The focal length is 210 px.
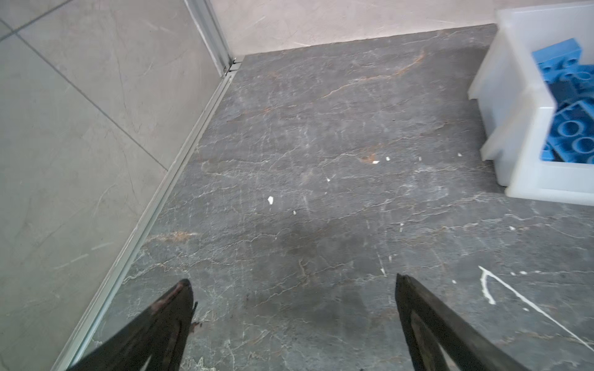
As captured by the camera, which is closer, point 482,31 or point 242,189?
point 242,189

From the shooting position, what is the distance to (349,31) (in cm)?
41.5

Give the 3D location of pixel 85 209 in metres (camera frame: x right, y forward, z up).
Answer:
(-0.272, 0.267, -0.041)

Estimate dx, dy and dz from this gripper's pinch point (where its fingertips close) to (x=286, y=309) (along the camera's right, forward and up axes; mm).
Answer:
(-9, 89, -59)

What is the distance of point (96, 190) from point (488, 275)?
43.8 cm

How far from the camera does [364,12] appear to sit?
38.8 centimetres

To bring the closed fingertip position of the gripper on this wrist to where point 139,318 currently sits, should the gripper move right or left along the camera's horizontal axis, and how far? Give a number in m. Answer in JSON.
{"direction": "left", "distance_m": 0.050}

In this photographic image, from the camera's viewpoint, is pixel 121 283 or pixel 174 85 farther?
pixel 174 85

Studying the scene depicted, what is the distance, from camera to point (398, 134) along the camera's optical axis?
10.10 inches

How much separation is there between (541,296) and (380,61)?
32.5 centimetres

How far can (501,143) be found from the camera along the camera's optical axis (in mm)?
188

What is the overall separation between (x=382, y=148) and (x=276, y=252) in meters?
0.166

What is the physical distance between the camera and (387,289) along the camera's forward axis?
175 mm

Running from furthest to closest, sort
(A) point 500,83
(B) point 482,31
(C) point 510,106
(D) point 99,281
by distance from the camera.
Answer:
(B) point 482,31 > (D) point 99,281 > (A) point 500,83 > (C) point 510,106

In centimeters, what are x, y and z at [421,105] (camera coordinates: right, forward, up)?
(16.3, 27.3, 8.6)

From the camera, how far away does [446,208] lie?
0.199 metres

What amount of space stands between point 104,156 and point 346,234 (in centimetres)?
33.1

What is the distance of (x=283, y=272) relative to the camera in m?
0.200

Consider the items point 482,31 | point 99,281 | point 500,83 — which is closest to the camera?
point 500,83

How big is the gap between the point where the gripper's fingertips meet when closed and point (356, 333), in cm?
10.7

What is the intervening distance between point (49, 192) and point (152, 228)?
4.36 inches

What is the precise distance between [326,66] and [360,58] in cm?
6.0

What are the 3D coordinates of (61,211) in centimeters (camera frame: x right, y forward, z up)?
(-27.8, 24.5, -4.0)

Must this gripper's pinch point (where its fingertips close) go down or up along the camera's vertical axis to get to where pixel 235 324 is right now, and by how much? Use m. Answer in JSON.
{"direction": "down", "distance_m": 0.073}

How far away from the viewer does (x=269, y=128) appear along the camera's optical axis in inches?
12.35

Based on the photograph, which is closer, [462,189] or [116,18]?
[462,189]

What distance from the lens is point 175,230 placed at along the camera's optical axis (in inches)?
9.90
